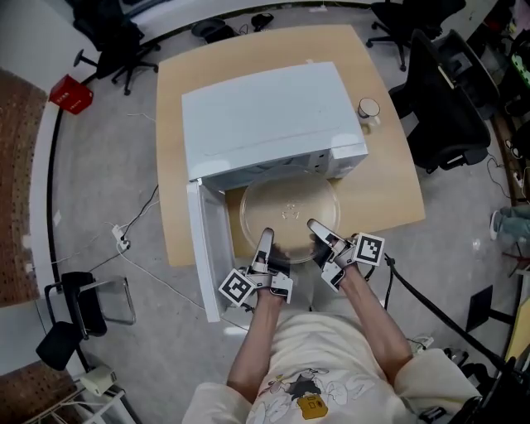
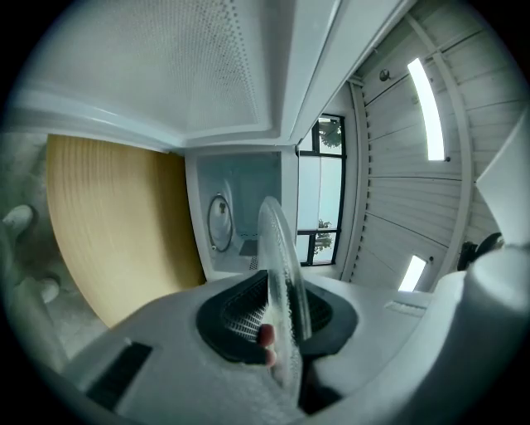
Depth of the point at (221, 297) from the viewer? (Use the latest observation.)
roughly 6.4 centimetres
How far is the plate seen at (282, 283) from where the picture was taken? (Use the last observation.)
roughly 9.1 centimetres
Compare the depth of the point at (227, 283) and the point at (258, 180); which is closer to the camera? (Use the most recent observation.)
the point at (227, 283)
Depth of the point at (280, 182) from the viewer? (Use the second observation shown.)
roughly 24.8 centimetres
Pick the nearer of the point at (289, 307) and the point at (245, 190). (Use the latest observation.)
the point at (289, 307)
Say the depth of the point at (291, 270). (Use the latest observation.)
roughly 8.8 centimetres
